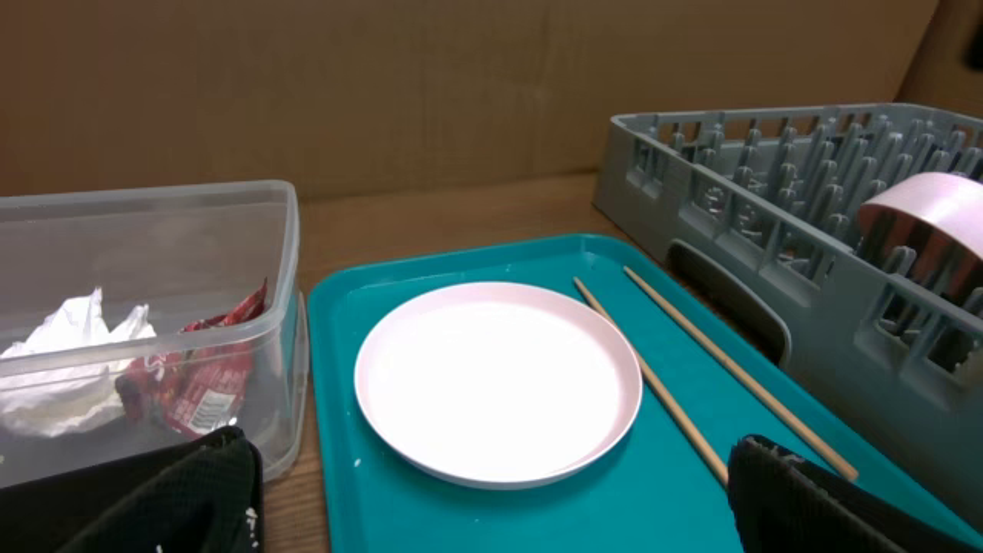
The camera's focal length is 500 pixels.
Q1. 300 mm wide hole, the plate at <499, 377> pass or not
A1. Yes

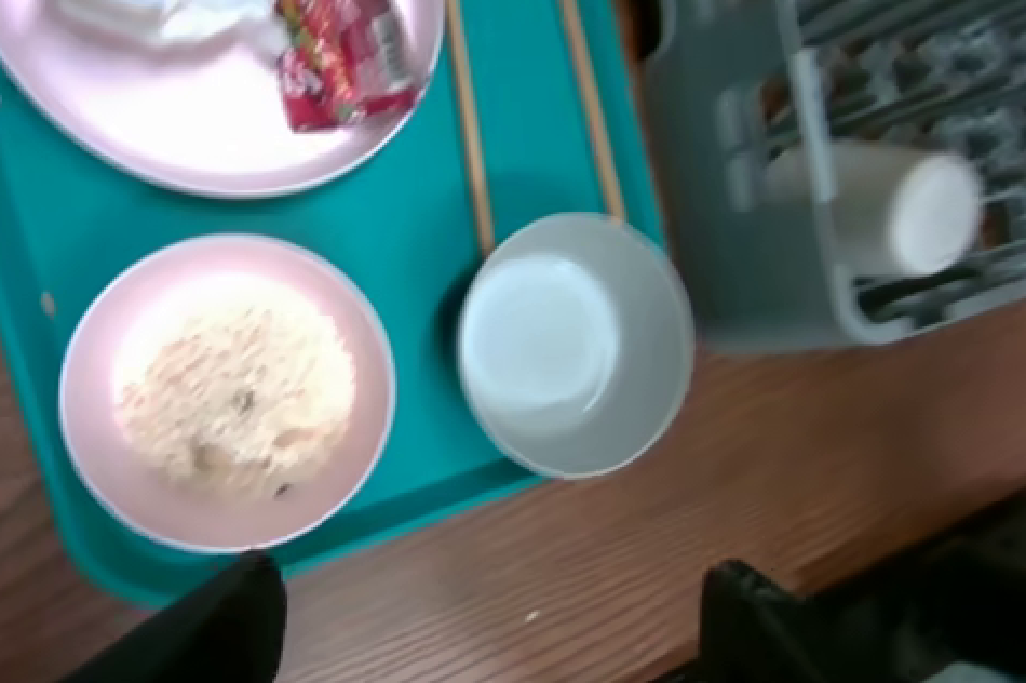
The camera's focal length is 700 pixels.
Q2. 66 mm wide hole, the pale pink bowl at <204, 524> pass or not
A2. No

